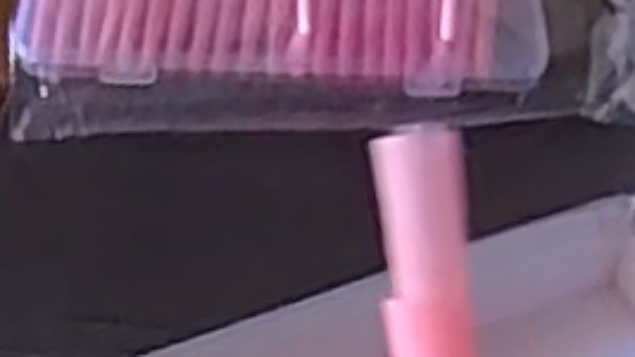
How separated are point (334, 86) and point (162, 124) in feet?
0.21

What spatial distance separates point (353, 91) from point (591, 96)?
0.09 m

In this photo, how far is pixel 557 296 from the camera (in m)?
0.46

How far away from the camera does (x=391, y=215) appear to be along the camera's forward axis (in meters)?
0.23

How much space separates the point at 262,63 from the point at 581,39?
0.393 feet

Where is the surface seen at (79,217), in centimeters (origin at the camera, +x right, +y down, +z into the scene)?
(-7.9, 1.3, 47.6)

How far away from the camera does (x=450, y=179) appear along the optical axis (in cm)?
23.5

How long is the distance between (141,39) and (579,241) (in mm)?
187

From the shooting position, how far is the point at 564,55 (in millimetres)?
531

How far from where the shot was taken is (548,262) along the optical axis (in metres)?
0.45

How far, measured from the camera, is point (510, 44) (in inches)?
21.32

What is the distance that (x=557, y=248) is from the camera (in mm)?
454

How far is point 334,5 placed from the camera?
0.55 metres

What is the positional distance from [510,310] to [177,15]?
0.19 metres

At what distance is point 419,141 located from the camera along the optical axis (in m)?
0.23

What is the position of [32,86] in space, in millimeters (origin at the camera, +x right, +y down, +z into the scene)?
(-104, -33, 519)

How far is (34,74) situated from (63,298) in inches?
3.86

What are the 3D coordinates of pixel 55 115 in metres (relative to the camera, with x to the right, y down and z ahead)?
(-0.094, -0.023, 0.514)
